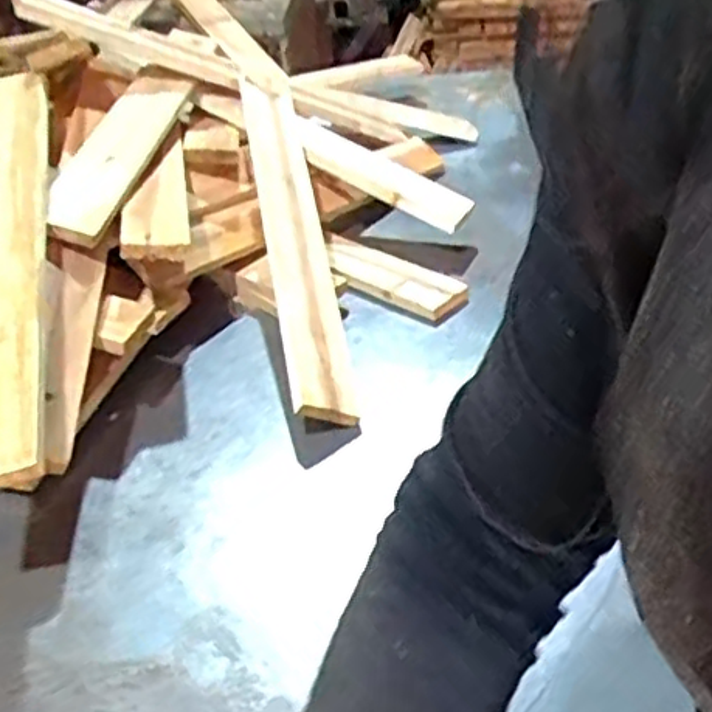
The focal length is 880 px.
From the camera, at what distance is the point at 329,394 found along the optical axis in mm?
762

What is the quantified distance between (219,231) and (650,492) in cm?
77.0

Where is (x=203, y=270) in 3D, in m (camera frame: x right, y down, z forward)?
(-0.159, -0.089, 0.929)

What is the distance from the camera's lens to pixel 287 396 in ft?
2.431

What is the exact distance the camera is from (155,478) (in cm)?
73.7

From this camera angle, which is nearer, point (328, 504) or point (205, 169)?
point (328, 504)

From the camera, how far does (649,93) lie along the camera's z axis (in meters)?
0.231

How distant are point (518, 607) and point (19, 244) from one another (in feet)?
1.787

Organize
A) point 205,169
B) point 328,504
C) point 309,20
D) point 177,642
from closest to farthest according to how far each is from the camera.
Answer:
point 177,642, point 328,504, point 205,169, point 309,20

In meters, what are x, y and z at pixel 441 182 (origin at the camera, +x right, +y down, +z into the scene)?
(0.115, -0.234, 1.196)

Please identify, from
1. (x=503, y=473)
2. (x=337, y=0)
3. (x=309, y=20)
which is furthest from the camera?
(x=337, y=0)

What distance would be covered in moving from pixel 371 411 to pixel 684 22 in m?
0.583

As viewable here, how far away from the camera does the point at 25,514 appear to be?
722 millimetres

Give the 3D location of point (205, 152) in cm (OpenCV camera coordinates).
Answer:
(-16.7, -22.6, 99.3)

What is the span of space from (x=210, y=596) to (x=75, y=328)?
255 millimetres

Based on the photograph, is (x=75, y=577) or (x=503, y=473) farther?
(x=75, y=577)

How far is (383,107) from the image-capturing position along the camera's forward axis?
1296 mm

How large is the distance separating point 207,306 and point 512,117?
63.6cm

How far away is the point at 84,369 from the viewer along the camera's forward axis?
2.387ft

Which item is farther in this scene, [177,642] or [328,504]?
[328,504]

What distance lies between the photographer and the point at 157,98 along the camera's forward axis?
1.060m

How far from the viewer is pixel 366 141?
3.840 ft

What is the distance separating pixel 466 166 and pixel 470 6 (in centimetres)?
121.2
